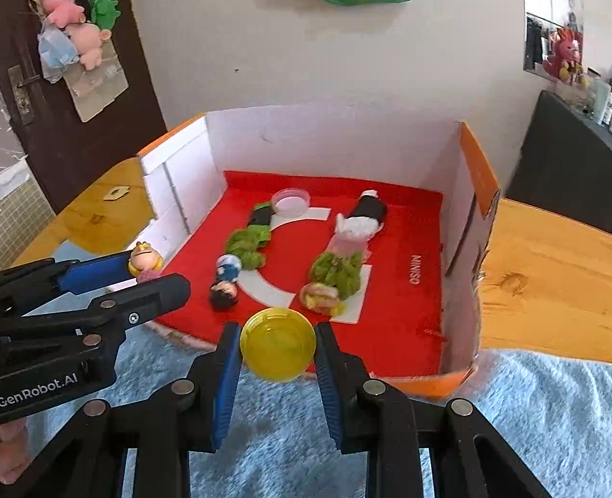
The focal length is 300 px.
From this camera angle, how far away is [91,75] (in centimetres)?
79.8

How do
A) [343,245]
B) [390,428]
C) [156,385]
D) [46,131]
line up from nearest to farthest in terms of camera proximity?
[390,428] < [156,385] < [343,245] < [46,131]

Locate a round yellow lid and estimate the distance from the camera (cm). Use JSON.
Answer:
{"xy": [278, 346], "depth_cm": 10.5}

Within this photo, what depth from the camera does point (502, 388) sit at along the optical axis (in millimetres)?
142

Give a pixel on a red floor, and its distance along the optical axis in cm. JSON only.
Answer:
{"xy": [393, 295], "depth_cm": 21.2}

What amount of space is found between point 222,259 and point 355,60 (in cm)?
101.0

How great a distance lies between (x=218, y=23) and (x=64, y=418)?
1.287 meters

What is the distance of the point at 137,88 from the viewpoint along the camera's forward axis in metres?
1.075

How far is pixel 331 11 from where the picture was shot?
0.796 m

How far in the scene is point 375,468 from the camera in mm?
49

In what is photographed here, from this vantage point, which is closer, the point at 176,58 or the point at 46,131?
the point at 46,131

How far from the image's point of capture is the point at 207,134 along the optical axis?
28.8cm

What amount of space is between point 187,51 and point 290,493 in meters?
1.424

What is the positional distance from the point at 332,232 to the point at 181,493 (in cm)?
24.3

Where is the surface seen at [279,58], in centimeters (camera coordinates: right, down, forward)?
(-8.3, -73.5, 97.2)

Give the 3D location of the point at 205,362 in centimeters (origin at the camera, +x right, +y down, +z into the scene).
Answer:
(-3.1, 3.5, 8.4)

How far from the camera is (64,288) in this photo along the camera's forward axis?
11.8 centimetres

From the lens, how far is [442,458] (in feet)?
0.183

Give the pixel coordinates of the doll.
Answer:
(143, 259)

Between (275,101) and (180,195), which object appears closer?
(180,195)
